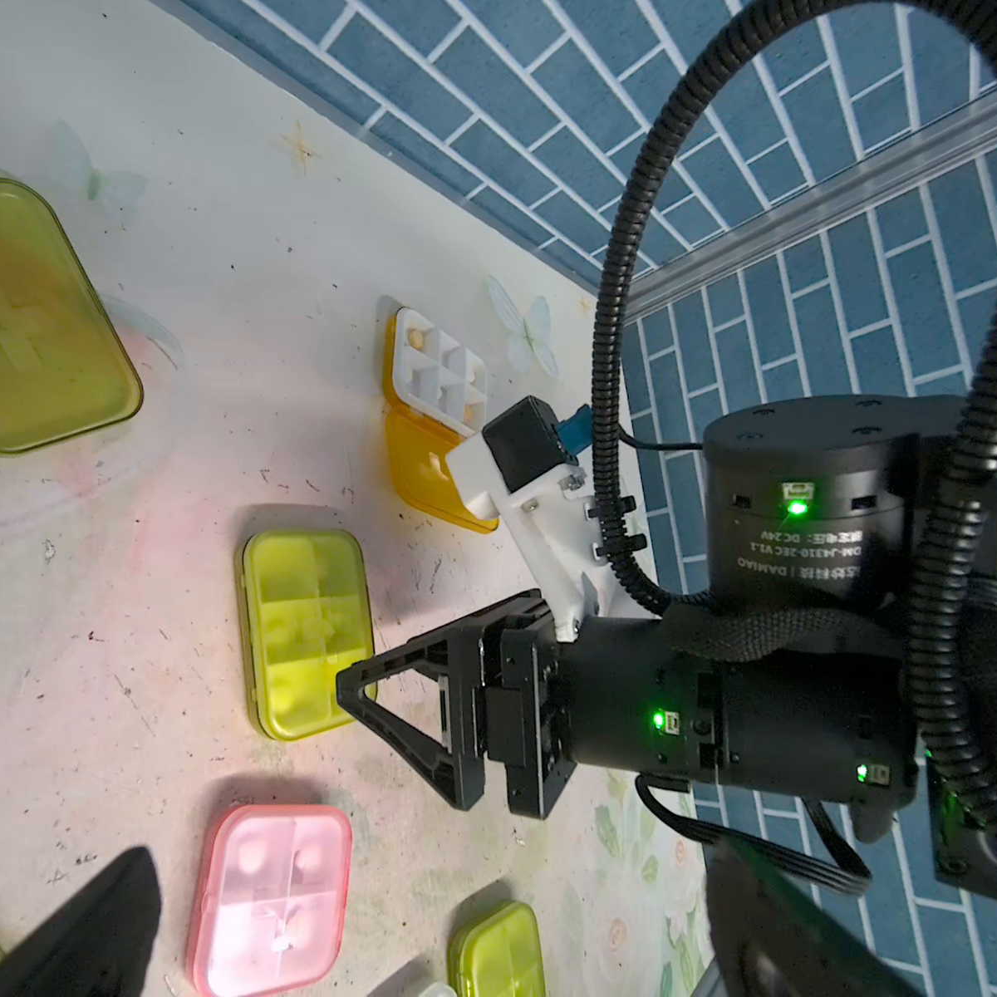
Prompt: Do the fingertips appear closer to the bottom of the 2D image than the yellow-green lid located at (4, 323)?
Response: yes

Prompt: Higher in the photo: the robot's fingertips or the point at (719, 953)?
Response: the robot's fingertips

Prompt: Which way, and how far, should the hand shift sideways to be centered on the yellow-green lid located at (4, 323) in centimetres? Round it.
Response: left 17 cm

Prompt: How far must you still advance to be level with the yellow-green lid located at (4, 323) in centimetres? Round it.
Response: approx. 17 cm

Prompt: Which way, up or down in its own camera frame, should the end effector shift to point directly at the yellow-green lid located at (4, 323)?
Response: up

